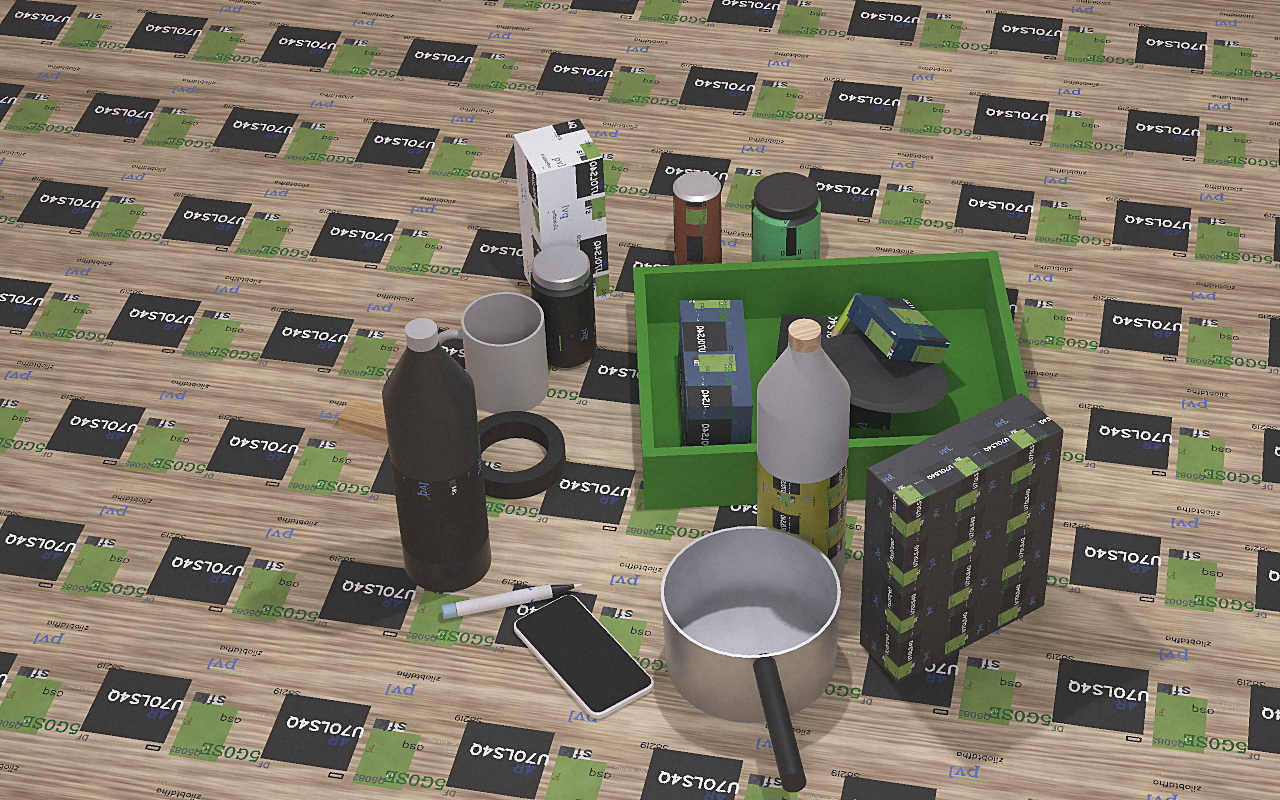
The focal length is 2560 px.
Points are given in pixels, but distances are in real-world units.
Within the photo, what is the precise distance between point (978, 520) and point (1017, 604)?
0.528 ft

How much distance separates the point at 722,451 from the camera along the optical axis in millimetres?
2589

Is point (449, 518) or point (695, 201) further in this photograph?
point (695, 201)

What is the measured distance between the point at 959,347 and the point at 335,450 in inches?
27.03

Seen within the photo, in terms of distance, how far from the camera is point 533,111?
315.3cm

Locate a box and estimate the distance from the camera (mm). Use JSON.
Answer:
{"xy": [714, 373], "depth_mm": 2635}

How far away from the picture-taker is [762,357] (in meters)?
2.801

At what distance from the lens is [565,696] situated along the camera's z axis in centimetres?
245.5

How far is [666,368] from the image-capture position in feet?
9.161

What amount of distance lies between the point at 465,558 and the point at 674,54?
0.940 meters

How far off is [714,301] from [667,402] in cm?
12.2

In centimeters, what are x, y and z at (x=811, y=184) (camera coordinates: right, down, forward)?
(19.0, -23.9, 284.1)

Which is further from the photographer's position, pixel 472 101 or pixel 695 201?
pixel 472 101

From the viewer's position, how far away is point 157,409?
2773mm

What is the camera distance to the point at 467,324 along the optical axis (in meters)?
2.737

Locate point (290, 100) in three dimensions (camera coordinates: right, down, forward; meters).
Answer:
(-0.434, -0.372, 3.186)

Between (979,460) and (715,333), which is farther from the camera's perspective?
(715,333)

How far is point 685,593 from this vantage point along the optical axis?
2497 mm

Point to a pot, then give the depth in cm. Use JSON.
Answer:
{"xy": [752, 616], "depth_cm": 251.8}
